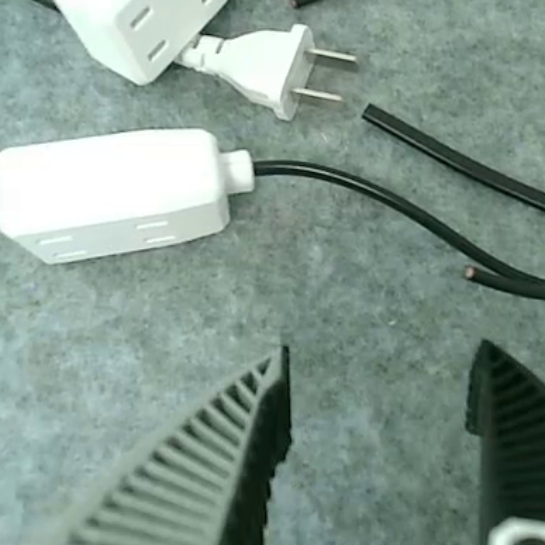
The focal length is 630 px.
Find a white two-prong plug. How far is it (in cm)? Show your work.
Pixel: (266, 65)
Edge pixels: (249, 98), (285, 31)
Span in pixels = √((285 − 249)² + (98 − 31)²) = 76 px
Actual span ≈ 2.1 cm
Distance = focal length × actual span / span in pixels = 630 × 2.1 / 76 = 17.4 cm
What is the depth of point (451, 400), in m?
0.163
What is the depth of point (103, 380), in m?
0.161
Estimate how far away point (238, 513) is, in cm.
8.6
